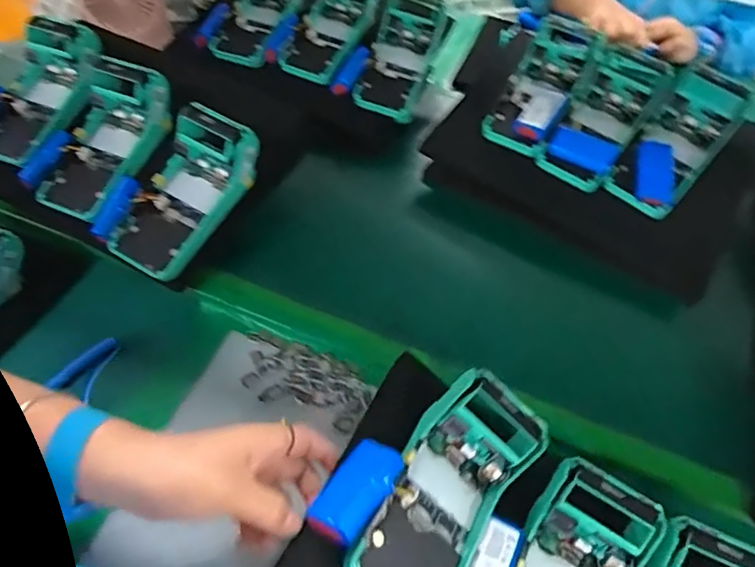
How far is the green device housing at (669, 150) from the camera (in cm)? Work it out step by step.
Edge pixels: (728, 76), (632, 207)
Real size ~ 18.2 cm
Size in the image = sqrt((728 - 632)**2 + (207 - 76)**2) = 162 px
Focal length ~ 530 px
Distance = focal length * real size / size in the image = 530 * 18.2 / 162 = 59.5 cm
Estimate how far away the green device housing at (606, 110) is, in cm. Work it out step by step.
Edge pixels: (649, 53), (567, 184)
Real size ~ 17.5 cm
Size in the image = sqrt((649 - 567)**2 + (184 - 53)**2) = 155 px
Distance = focal length * real size / size in the image = 530 * 17.5 / 155 = 59.8 cm
